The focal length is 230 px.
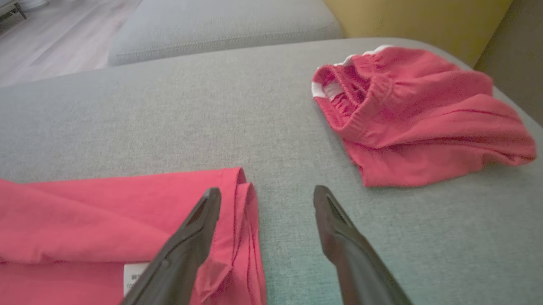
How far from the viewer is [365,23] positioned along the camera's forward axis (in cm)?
52.9

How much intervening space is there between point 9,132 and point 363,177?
38.0 cm

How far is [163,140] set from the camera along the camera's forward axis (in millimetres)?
220

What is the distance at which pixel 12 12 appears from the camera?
2274mm

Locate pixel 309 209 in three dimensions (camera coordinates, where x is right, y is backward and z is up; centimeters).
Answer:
(2.8, -17.2, -4.3)

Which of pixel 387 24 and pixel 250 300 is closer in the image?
pixel 250 300

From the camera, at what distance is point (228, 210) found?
14.9cm

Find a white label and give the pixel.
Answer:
[133, 275]

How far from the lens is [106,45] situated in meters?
1.45

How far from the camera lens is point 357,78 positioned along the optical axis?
0.24 metres

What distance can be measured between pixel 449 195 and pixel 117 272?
244 mm

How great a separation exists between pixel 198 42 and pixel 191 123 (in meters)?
0.35

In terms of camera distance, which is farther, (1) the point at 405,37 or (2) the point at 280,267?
(1) the point at 405,37

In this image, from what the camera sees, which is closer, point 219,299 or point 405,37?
point 219,299

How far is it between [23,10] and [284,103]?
139.15 inches

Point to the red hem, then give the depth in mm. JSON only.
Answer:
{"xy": [240, 213], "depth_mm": 151}

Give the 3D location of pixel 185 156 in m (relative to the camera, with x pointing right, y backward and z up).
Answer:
(-0.078, -0.207, -0.003)

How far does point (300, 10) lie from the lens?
1.838ft

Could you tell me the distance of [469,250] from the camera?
15.1 cm
